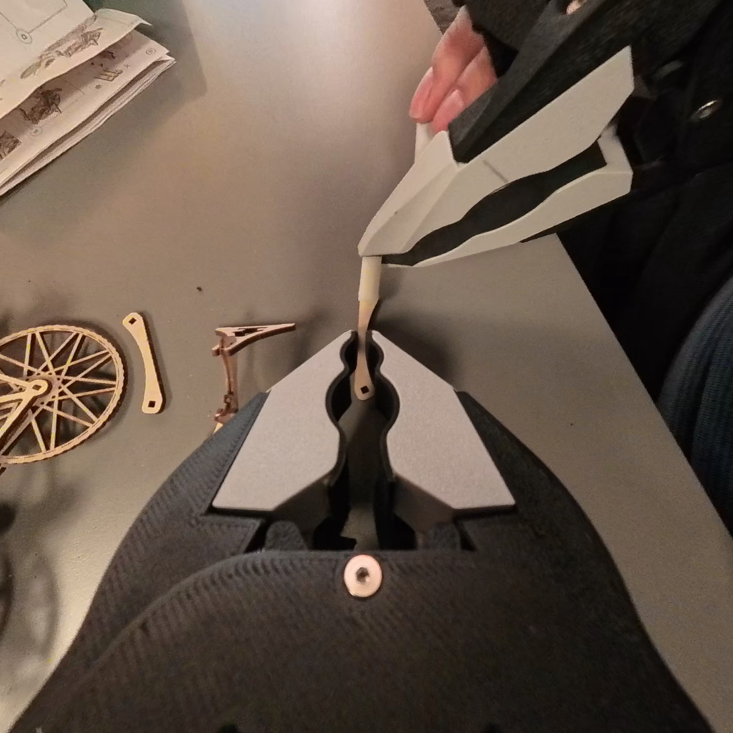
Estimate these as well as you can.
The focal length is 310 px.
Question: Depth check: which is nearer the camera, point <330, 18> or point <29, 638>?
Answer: Point <29, 638>.

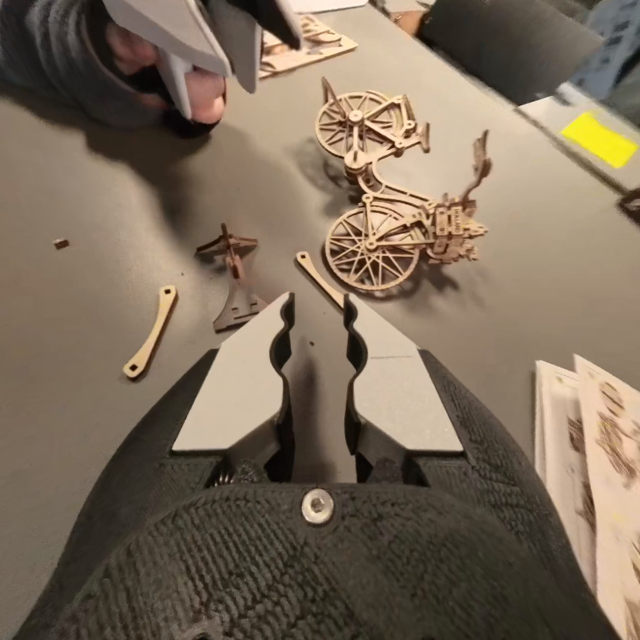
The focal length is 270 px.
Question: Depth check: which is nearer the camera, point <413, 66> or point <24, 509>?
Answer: Point <24, 509>.

